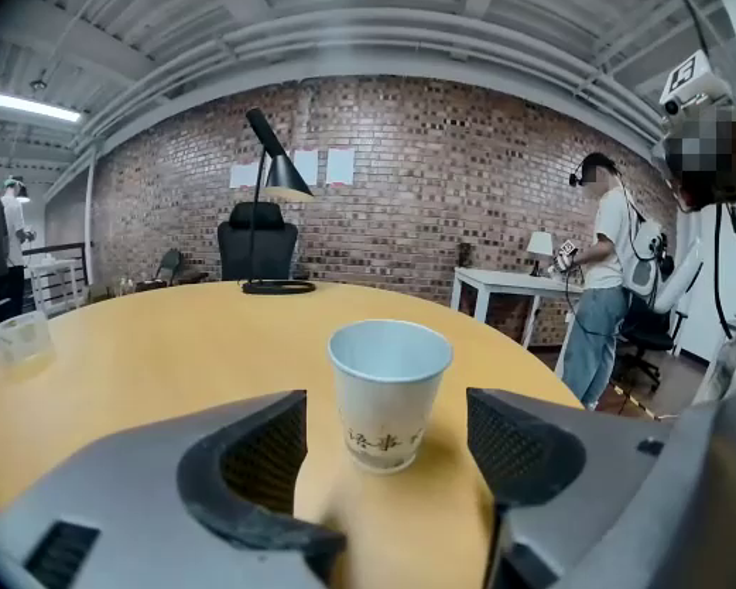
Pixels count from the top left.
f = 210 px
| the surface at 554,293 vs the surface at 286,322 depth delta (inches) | 24.4 |
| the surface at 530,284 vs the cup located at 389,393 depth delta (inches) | 38.2 |
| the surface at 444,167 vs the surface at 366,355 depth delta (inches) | 50.3 |
